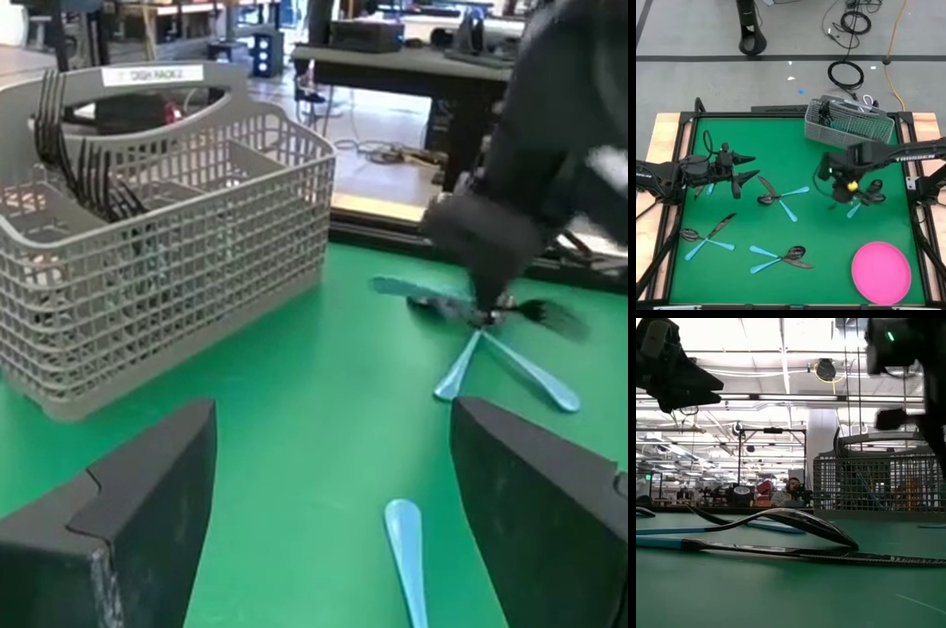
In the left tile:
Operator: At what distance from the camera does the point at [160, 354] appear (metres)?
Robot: It's about 0.438 metres away.
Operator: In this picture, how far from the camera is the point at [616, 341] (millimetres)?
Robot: Roughly 535 millimetres from the viewpoint.
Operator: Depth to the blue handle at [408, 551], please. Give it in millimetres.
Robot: Estimated at 319 millimetres.
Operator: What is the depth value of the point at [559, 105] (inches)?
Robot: Depth: 11.2 inches.
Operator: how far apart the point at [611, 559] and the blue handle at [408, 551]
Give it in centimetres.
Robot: I'd say 27.6 centimetres.
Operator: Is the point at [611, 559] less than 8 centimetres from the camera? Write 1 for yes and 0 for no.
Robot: 1
